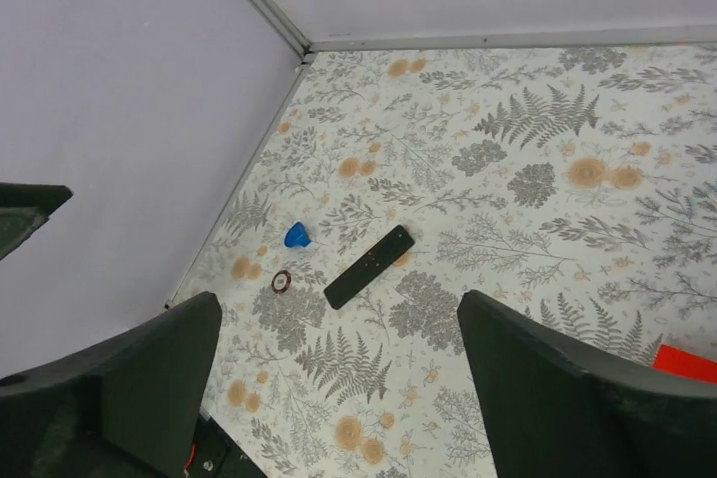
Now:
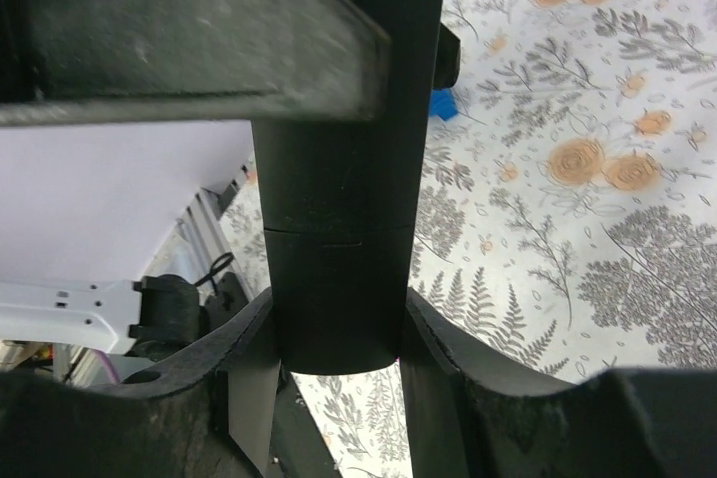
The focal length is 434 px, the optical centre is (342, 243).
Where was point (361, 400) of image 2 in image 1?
[286, 435]
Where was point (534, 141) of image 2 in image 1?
[353, 250]
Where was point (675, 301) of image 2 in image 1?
[428, 314]
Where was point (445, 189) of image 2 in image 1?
[312, 286]
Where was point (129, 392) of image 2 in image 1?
on the gripper
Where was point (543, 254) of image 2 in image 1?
[369, 309]
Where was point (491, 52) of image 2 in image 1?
[322, 204]
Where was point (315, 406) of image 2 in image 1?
[255, 455]
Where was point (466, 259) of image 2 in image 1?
[331, 324]
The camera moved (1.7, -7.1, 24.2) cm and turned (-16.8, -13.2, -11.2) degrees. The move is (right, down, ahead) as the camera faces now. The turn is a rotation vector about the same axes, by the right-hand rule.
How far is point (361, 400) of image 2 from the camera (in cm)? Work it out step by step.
Match in image 1: (286, 435)
Lens distortion: small
With the camera's turn undone = (286, 435) rotated by (16.8, 13.2, 11.2) degrees = (366, 292)
Parallax in y = 292 − 400 = -108 px
Pixels from centre = 292 − 243 = 49 px
Depth = (focal length × move down − pixels from centre × move ahead) / parallax = (434 × (-7.1) − 49 × 24.2) / (-108) = (-3081.4 − 1185.8) / (-108) = -4267.2 / (-108) = 39.5 cm
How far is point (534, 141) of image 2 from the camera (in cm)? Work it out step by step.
Match in image 1: (353, 250)
Lens distortion: small
With the camera's turn undone = (353, 250) rotated by (16.8, 13.2, 11.2) degrees = (469, 130)
Parallax in x = 469 − 534 = -65 px
Pixels from centre = 469 − 342 = 127 px
Depth = (focal length × move right − pixels from centre × move ahead) / parallax = (434 × 1.7 − 127 × 24.2) / (-65) = (737.8 − 3073.4) / (-65) = -2335.6 / (-65) = 35.9 cm
